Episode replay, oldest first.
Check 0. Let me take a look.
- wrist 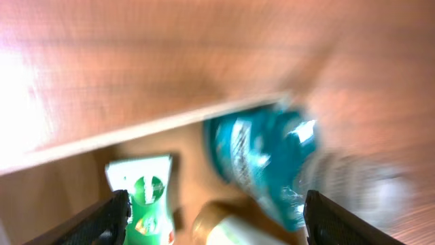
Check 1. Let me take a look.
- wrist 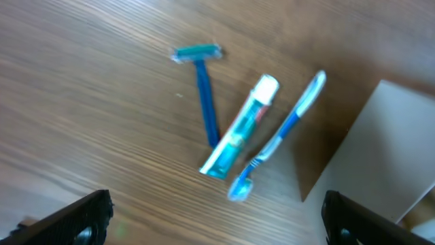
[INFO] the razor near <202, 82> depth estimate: 22.9 cm
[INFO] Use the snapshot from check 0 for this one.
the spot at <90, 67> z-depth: 20.4 cm
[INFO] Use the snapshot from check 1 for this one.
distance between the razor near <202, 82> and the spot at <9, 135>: 26.1 cm
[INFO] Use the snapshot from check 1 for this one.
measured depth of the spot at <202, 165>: 28.4 cm
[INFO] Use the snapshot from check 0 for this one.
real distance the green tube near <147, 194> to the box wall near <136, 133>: 6.2 cm
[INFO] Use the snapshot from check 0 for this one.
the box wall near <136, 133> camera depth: 22.0 cm
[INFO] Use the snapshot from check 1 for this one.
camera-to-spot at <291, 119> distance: 24.1 cm
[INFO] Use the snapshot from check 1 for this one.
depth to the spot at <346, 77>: 22.5 cm
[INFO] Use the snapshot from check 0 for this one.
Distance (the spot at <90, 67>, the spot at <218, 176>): 17.1 cm
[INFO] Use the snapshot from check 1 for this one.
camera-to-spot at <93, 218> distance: 8.2 cm
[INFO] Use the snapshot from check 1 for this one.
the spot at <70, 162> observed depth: 29.4 cm
